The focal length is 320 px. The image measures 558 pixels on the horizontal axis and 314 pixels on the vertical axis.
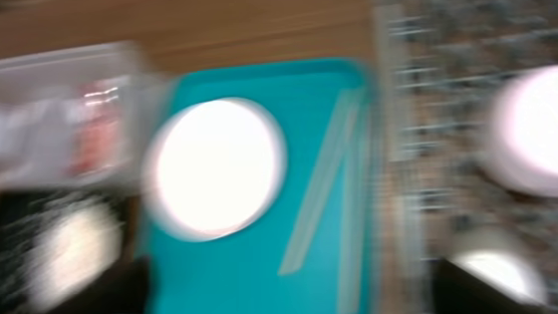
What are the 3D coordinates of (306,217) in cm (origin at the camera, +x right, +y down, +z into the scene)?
(3.4, 7.4, 39.5)

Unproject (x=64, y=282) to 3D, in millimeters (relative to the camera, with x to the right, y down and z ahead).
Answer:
(-323, 190, 497)

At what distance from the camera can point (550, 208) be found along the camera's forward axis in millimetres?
310

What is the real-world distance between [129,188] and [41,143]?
0.248 m

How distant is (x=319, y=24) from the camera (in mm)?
454

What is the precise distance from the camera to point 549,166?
24.9 cm

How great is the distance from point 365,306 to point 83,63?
1.620ft

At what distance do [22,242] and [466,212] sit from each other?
26.01 inches

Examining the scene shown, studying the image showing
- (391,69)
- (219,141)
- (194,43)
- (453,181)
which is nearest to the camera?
(453,181)

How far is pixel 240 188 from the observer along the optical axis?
428 millimetres

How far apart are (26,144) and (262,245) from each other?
49.1 cm

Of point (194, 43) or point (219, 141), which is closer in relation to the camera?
point (219, 141)

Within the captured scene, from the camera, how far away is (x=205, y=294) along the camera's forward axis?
417 millimetres

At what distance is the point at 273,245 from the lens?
402 mm

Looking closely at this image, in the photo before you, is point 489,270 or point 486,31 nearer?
point 489,270

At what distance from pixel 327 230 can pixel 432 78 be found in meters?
0.220

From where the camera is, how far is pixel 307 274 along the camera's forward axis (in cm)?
38.0

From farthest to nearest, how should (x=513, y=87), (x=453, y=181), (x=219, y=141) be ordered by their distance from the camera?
(x=219, y=141) → (x=453, y=181) → (x=513, y=87)

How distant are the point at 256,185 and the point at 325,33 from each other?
0.231m

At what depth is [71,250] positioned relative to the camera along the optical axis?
19.96 inches

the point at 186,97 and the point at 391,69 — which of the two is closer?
the point at 391,69

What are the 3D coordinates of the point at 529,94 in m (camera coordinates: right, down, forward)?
(0.211, -0.053, 0.262)

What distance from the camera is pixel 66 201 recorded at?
1.749ft
